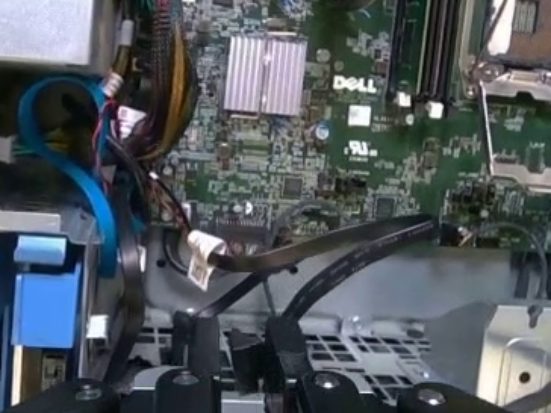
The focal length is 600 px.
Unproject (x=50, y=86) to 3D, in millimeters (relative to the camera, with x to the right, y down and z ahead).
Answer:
(-101, -54, 256)

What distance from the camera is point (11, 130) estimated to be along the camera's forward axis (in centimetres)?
24.8

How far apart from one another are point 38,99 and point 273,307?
18.4 centimetres

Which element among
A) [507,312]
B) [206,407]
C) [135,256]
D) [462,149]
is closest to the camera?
[206,407]

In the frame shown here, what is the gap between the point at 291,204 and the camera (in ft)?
1.169

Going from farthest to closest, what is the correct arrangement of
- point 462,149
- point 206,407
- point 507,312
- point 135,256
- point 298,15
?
point 462,149
point 298,15
point 507,312
point 135,256
point 206,407

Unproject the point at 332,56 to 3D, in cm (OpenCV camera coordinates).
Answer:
(3.2, -8.6, 34.4)

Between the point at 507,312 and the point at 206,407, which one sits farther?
the point at 507,312

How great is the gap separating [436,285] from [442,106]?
4.72 inches

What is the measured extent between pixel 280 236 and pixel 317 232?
2.3 centimetres

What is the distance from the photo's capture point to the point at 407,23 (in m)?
0.337

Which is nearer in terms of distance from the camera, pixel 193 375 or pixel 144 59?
pixel 193 375

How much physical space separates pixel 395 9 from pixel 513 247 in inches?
6.47

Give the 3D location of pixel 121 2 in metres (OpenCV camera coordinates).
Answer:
(-0.083, -0.111, 0.311)

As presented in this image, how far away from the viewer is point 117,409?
0.365 feet

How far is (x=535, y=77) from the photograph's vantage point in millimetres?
367

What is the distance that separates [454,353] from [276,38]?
7.60 inches

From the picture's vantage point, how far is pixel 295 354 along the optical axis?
0.143 m

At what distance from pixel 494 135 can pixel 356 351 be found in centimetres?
15.4

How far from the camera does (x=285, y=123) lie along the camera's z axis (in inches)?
13.61

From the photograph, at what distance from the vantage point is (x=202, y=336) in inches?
5.86

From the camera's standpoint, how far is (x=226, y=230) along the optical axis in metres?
0.347

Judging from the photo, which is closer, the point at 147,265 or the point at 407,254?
the point at 147,265
